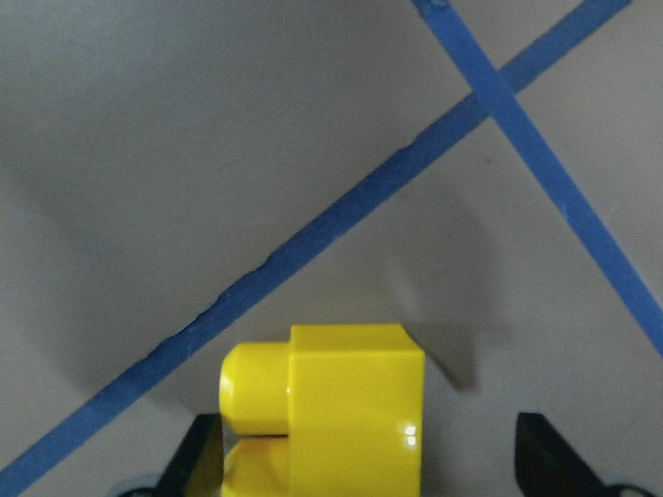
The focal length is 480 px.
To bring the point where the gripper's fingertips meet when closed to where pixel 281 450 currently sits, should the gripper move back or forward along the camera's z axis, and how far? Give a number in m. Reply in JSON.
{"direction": "back", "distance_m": 0.020}

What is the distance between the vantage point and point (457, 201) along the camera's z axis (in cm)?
16.3

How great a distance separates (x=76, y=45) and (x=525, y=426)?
0.175 metres

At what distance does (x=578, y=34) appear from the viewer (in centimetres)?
16.1

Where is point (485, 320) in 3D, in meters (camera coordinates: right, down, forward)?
(0.053, 0.025, 0.169)

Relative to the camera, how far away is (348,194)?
0.159 metres

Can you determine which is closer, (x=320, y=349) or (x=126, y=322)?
(x=320, y=349)

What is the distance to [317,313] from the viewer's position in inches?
6.41

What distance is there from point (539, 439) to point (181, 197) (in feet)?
0.415

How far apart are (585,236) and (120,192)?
0.518 ft

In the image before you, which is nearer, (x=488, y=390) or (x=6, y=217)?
(x=6, y=217)

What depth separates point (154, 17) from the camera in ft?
0.484

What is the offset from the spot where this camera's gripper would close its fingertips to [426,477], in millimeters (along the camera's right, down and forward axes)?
(21, 25, 14)

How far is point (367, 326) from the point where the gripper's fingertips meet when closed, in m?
0.032

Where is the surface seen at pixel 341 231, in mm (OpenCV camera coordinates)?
(2, -6, 160)

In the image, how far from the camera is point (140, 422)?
0.160 m

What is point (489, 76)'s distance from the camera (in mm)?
160

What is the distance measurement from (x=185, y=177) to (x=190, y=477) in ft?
0.288

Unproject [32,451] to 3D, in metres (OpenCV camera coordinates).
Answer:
(-0.100, 0.067, 0.158)

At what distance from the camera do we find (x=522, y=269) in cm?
16.9

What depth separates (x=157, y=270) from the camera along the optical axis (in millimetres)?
156

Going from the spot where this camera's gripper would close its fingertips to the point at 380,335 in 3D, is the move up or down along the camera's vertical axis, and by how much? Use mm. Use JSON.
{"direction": "up", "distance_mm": 31}

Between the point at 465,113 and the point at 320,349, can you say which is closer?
the point at 320,349

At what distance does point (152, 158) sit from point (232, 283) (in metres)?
0.047
